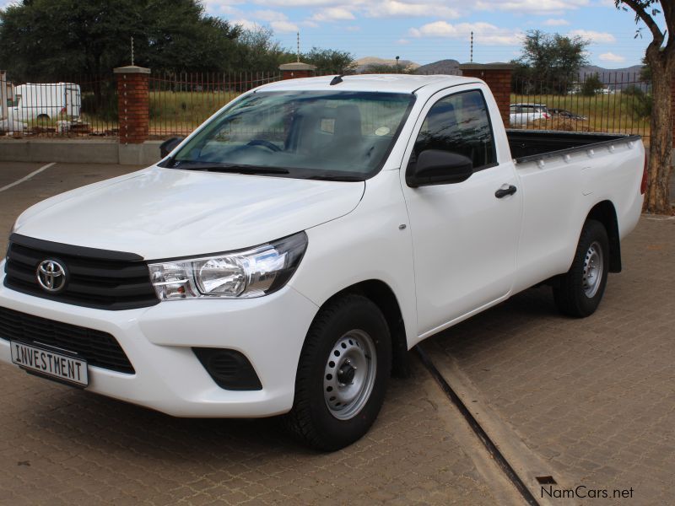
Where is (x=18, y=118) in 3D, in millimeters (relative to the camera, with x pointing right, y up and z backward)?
(-8376, 3530, -22312)

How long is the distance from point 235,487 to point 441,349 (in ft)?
8.15

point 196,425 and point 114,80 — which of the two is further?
point 114,80

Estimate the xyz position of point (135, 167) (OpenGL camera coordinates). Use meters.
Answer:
(-4.54, 1.93, -19.12)

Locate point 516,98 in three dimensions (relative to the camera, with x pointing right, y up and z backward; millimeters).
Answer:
(4097, 3538, -19438)

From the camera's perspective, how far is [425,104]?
16.5 feet

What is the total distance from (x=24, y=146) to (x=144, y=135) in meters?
2.91

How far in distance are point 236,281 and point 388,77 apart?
2447mm

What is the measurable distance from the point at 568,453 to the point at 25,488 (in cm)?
263

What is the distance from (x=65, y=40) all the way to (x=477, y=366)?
42.4 meters

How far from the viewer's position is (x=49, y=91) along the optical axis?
2261cm

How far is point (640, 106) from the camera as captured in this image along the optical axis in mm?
22234

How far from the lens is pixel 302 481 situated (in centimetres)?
397

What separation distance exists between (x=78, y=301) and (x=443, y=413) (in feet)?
7.10

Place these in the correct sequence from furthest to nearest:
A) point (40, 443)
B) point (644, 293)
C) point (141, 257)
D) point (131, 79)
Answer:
1. point (131, 79)
2. point (644, 293)
3. point (40, 443)
4. point (141, 257)

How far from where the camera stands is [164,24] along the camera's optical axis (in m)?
44.2

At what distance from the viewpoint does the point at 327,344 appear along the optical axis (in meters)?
3.98

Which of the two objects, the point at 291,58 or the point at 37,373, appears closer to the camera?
the point at 37,373

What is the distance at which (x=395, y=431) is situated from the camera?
4.58 metres

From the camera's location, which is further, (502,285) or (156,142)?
(156,142)

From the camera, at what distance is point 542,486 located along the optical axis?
3957 mm

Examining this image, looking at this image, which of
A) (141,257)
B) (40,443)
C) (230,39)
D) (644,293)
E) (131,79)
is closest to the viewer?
(141,257)

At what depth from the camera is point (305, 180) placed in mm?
4551
